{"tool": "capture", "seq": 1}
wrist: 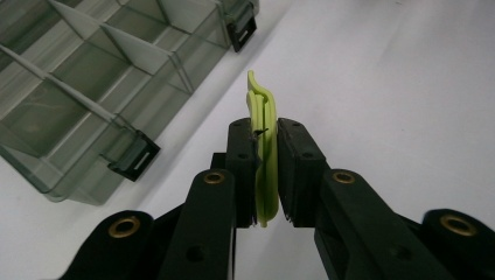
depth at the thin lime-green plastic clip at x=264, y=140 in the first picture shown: 9.6cm
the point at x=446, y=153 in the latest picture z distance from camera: 14.8cm
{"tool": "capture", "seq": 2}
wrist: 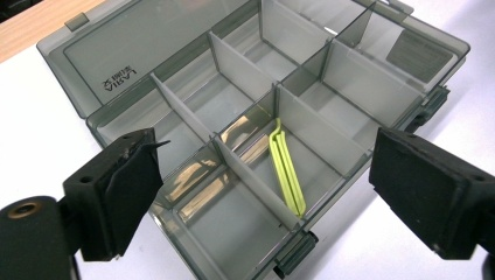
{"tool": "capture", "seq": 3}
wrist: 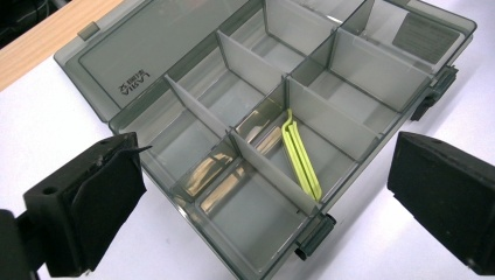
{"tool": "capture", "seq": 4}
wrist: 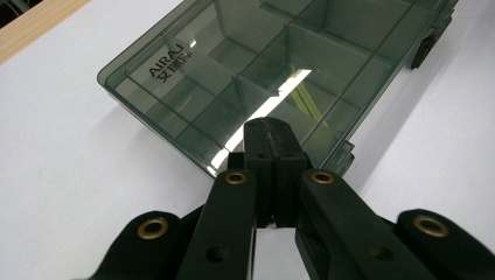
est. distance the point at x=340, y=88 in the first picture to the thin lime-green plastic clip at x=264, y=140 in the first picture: 10.4cm
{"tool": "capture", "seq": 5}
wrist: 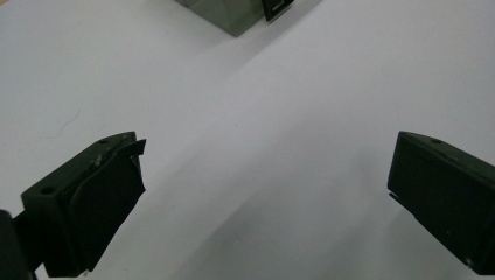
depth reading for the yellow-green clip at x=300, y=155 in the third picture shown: 16.6cm
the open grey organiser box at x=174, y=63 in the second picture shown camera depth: 16.9cm
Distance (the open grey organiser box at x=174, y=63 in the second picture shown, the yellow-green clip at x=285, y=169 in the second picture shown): 10.1cm
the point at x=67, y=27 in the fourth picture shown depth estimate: 24.8cm
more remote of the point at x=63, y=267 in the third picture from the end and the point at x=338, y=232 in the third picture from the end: The point at x=338, y=232 in the third picture from the end
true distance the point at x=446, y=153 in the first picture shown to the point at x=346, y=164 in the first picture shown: 5.9cm
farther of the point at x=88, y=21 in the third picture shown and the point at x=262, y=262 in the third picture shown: The point at x=88, y=21 in the third picture shown
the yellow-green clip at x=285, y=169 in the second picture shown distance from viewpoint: 16.1cm
